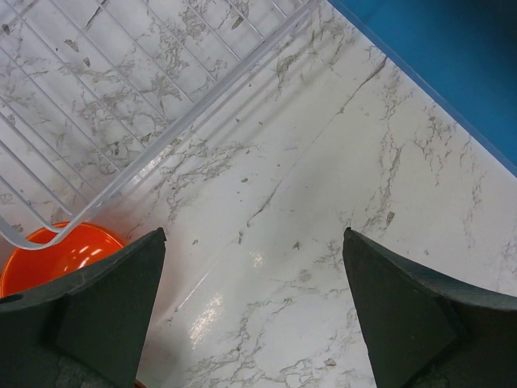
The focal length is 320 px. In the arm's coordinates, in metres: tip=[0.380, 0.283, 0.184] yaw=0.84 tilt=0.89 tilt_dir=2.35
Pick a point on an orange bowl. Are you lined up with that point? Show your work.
Orange bowl: pixel (29, 268)
Where the gripper would land if it went straight down: (242, 219)
Gap right in the image ≈ -0.180 m
Gap up in the image ≈ -0.036 m
Image right, in the arm's axes = (cos(yaw), sin(yaw)) = (cos(0.84), sin(0.84)) = (0.667, 0.745)
Image up, in the arm's axes = (-sin(yaw), cos(yaw)) = (-0.745, 0.667)
Move = gap right × image right + gap up × image up = -0.180 × (0.667, 0.745) + (-0.036) × (-0.745, 0.667) = (-0.093, -0.158) m
Goal = tip + move = (0.380, 0.283) + (-0.093, -0.158) = (0.287, 0.125) m
Length of the move = √((-0.093)² + (-0.158)²) = 0.183 m
Lined up (within 0.02 m)? 0.183 ≥ 0.02, so no
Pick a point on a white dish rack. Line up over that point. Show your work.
White dish rack: pixel (105, 78)
Where the gripper would land if it went straight down: (242, 219)
Gap right in the image ≈ -0.133 m
Gap up in the image ≈ 0.139 m
Image right, in the arm's axes = (cos(yaw), sin(yaw)) = (cos(0.84), sin(0.84)) = (0.667, 0.745)
Image up, in the arm's axes = (-sin(yaw), cos(yaw)) = (-0.745, 0.667)
Move = gap right × image right + gap up × image up = -0.133 × (0.667, 0.745) + 0.139 × (-0.745, 0.667) = (-0.192, -0.006) m
Goal = tip + move = (0.380, 0.283) + (-0.192, -0.006) = (0.188, 0.277) m
Length of the move = √((-0.192)² + (-0.006)²) = 0.192 m
Lined up before the move (within 0.02 m)? 0.192 ≥ 0.02, so no
